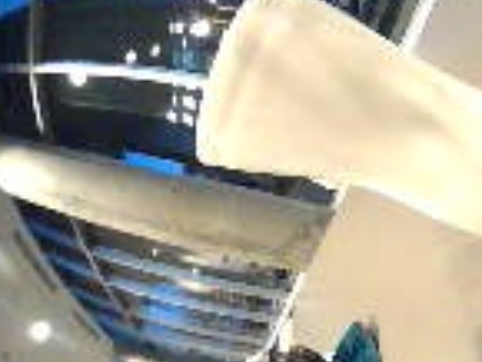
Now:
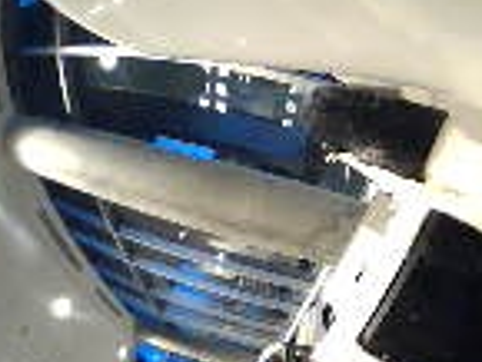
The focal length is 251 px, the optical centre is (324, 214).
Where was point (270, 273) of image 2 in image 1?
[246, 285]
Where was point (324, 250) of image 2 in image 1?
[297, 258]
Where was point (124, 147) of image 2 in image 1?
[96, 165]
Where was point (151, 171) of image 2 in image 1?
[123, 187]
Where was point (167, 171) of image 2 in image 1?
[139, 187]
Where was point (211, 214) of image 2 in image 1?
[184, 228]
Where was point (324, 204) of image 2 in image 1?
[294, 214]
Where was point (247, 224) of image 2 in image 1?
[221, 236]
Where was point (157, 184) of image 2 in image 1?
[130, 200]
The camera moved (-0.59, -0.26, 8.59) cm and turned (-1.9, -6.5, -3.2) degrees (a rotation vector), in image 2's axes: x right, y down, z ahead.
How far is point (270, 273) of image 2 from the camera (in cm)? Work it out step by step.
In image 1: (246, 285)
Lens distortion: small
Corrected for the turn = (246, 285) rotated by (1.9, 6.5, 3.2) degrees = (273, 271)
Shift in x = 273 − 270 = 3 px, too small to triangulate
Estimated depth ≈ 347.3 cm
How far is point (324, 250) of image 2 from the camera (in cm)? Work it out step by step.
In image 1: (297, 258)
Lens distortion: small
Corrected for the turn = (297, 258) rotated by (1.9, 6.5, 3.2) degrees = (323, 248)
Shift in y = 248 − 250 = -2 px, too small to triangulate
Estimated depth ≈ 182.5 cm
